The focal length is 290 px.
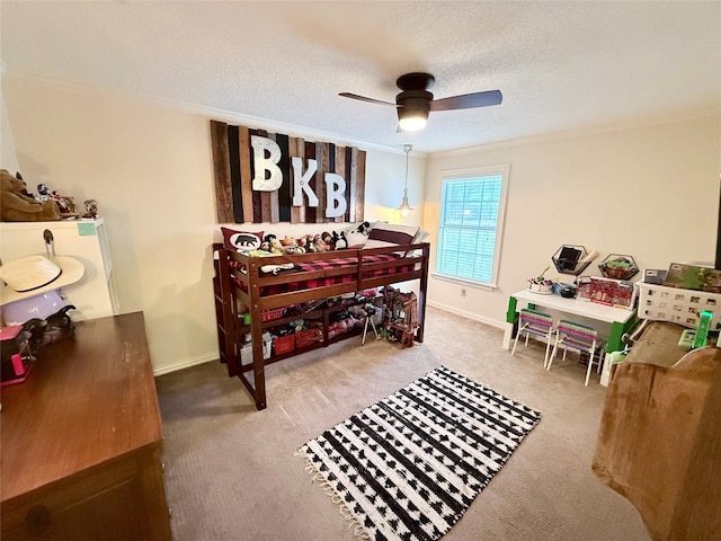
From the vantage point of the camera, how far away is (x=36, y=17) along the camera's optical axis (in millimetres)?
1261

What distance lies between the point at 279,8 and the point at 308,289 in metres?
1.69

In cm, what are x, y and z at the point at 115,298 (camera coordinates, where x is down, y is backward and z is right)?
(20, -210, -180)

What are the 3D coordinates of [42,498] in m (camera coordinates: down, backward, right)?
(0.55, -0.69, -0.77)

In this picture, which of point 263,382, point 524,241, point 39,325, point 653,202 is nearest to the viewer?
point 39,325

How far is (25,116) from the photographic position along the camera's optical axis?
184cm

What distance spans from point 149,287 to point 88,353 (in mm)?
1245

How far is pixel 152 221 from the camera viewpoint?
2332mm

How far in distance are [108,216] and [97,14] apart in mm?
1393

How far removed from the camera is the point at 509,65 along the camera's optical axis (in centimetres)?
164

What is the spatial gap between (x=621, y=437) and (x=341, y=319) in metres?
2.68

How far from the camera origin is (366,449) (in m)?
1.80

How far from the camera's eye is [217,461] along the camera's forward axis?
5.58ft

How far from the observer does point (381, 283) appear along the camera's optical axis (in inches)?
111

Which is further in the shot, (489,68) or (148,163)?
(148,163)

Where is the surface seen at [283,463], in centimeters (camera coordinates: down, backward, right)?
(115, -170, -46)

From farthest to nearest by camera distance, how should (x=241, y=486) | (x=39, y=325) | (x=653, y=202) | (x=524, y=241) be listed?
(x=524, y=241) > (x=653, y=202) > (x=241, y=486) > (x=39, y=325)

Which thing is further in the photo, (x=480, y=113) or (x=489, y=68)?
(x=480, y=113)

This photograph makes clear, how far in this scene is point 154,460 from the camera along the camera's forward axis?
834 mm

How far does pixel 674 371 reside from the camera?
22.2 inches

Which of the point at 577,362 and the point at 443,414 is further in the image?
the point at 577,362

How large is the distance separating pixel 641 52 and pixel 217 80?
2415mm

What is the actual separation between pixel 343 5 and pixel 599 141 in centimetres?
288
